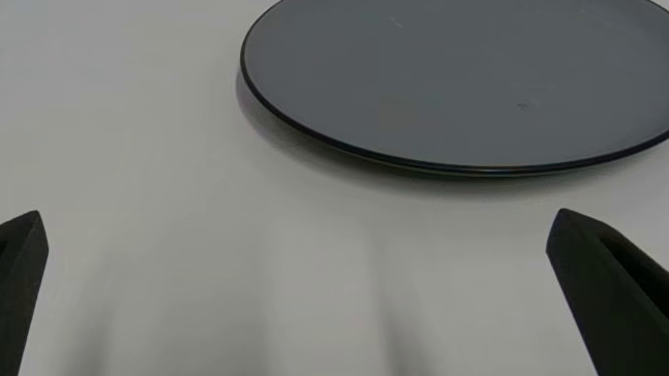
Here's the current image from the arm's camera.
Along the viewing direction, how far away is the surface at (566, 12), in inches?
16.1

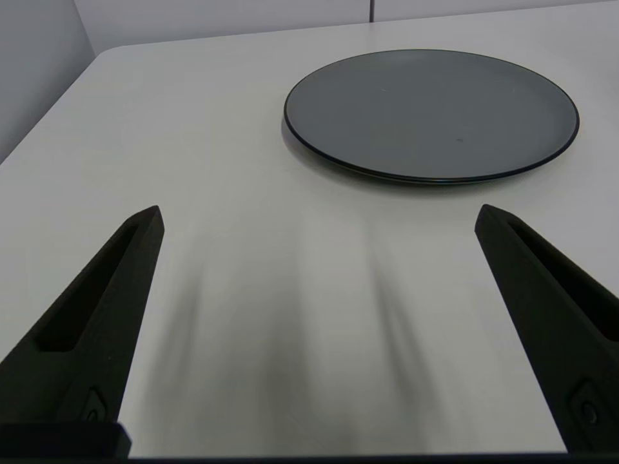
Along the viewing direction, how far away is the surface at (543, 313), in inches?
3.6

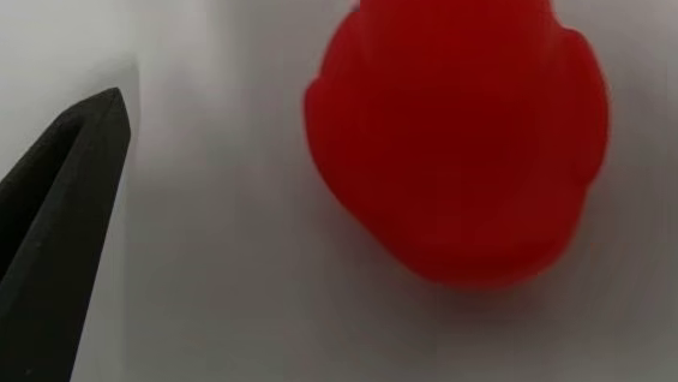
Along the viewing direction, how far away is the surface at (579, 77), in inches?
4.3

